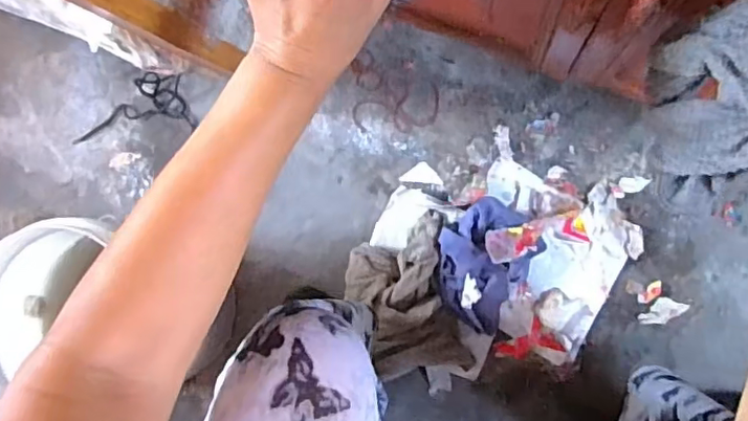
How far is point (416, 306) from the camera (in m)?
0.773
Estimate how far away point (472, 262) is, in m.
0.780
